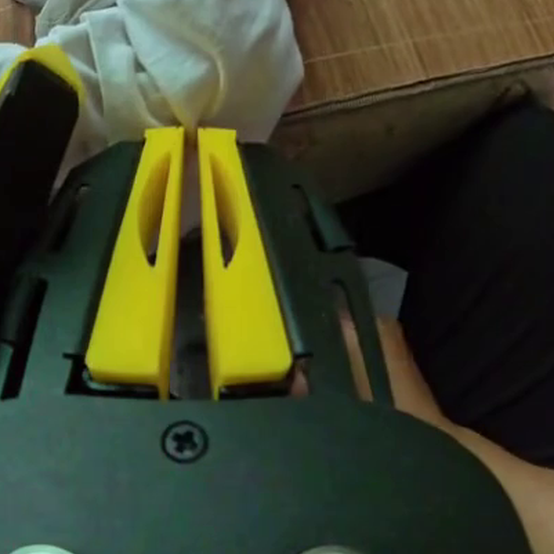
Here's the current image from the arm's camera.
| more distant: the surface at (340, 180) or the surface at (446, 112) | The surface at (340, 180). |
| distance from camera to the surface at (366, 152) | 0.337 metres. |
| the surface at (352, 71) distance from viewpoint | 0.280 metres. |
| distance camera to the surface at (478, 375) | 0.290 metres. |
| camera range to the surface at (456, 352) | 0.313 metres. |
| d(the surface at (446, 112), the surface at (456, 352)) | 0.206 metres. |
| the surface at (352, 71)–the surface at (503, 127) distance | 0.158 metres. |
| est. distance the surface at (366, 152) to the surface at (340, 180) | 0.049 metres. |
